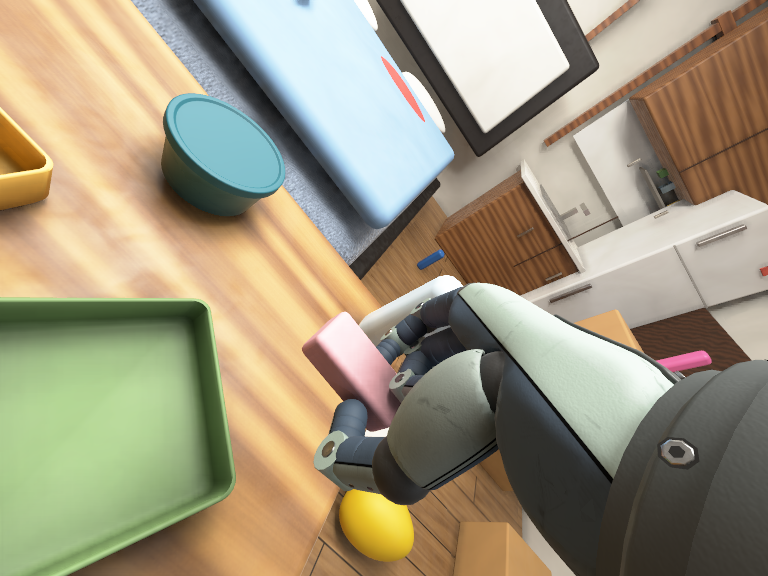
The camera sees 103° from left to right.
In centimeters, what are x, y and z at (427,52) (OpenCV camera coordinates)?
(31.7, -171.5, 223.4)

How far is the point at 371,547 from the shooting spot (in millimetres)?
950

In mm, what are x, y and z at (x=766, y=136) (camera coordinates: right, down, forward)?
(2306, -913, 1849)

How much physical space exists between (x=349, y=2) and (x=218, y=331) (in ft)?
6.468

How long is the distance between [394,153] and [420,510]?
147.1cm

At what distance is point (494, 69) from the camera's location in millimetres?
2123

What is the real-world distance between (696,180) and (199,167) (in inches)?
116.30

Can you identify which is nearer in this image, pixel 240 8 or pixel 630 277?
pixel 240 8

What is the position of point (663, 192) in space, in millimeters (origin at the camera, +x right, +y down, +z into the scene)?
(2137, -730, 2345)

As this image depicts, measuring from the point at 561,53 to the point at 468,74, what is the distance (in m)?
0.580

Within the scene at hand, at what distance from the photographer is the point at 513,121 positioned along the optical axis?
2262mm

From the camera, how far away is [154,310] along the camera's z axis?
0.210m

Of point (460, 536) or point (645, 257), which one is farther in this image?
point (645, 257)

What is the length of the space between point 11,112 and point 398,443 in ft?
1.113

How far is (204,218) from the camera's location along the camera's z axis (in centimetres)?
28.9

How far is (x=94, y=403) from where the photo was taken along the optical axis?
0.597 feet

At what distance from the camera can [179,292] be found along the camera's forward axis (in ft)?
0.804

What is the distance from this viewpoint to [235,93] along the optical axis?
2.871 ft

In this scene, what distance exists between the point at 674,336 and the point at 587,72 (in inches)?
72.30

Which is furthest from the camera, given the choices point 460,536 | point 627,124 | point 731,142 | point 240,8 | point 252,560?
point 627,124

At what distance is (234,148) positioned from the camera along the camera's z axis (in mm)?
280

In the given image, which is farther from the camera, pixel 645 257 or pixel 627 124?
pixel 627 124

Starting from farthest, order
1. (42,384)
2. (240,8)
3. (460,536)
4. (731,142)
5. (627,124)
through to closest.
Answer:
(627,124) > (731,142) > (460,536) > (240,8) > (42,384)
